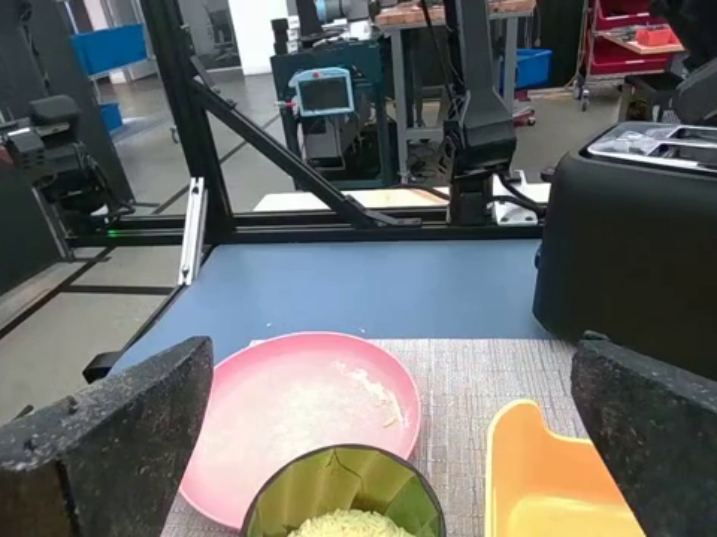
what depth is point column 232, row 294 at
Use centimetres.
58.0

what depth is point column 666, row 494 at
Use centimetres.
8.0

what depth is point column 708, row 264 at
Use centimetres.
31.9

